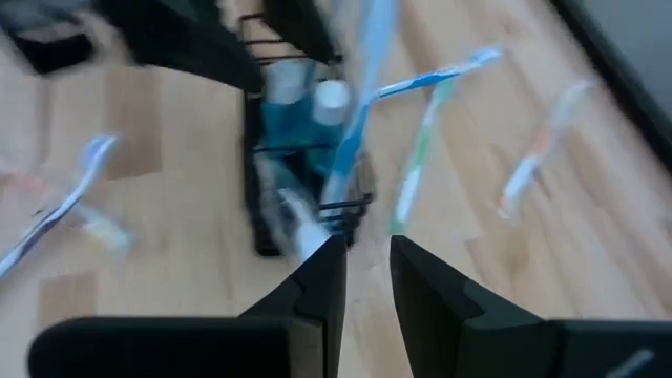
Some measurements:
With the blue bottle seen at 286,106 as the reference, the toothbrush seen at 442,95 lies to the right in the picture.
Judged by distance to the camera, the toothbrush seen at 442,95 versus the blue bottle seen at 286,106 is farther.
